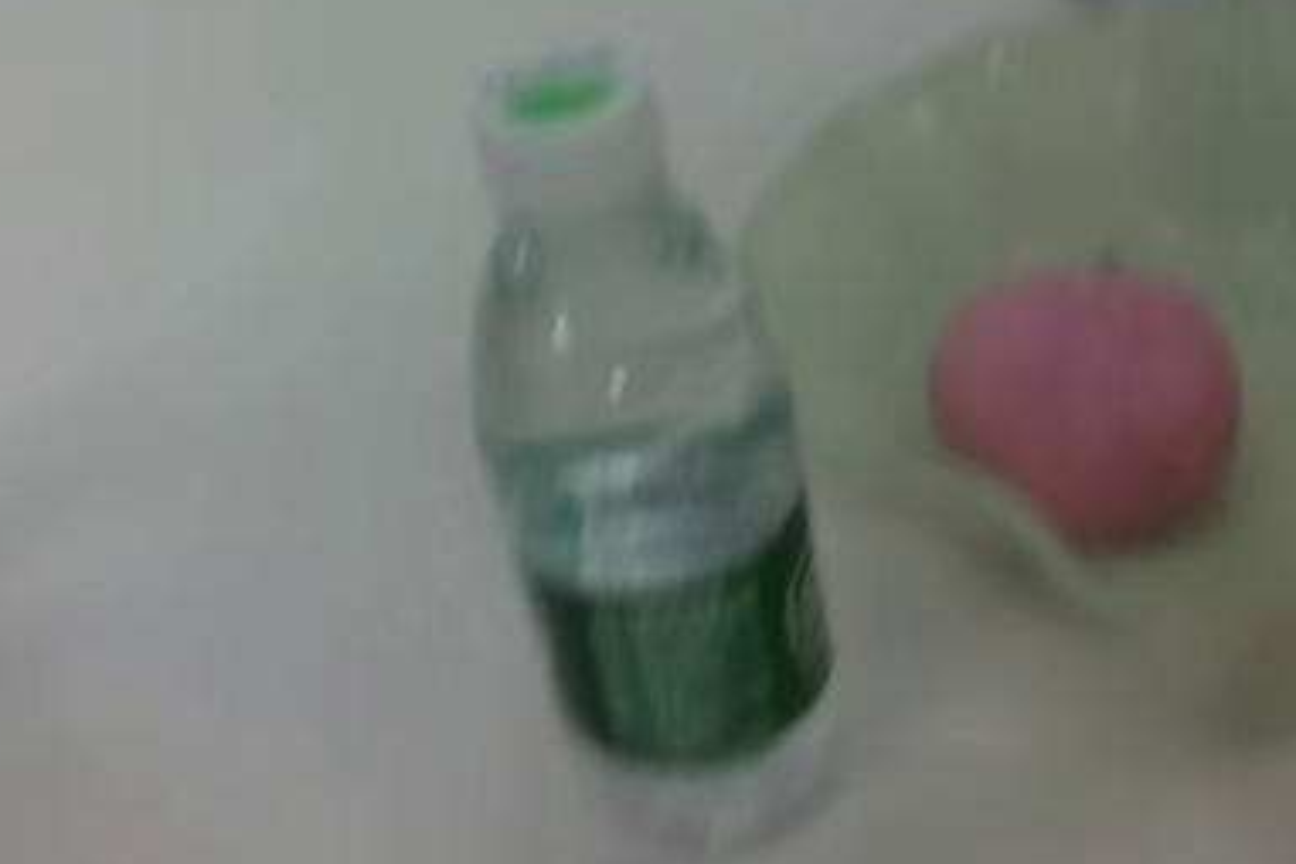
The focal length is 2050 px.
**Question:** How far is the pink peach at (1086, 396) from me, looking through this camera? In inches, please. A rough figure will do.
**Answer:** About 18 inches.

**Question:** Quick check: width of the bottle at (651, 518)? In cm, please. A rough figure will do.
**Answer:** I'd say 6 centimeters.

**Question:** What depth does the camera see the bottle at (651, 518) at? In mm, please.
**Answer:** Depth: 372 millimeters.

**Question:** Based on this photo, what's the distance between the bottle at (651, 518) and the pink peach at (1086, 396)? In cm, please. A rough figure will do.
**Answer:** Approximately 12 centimeters.

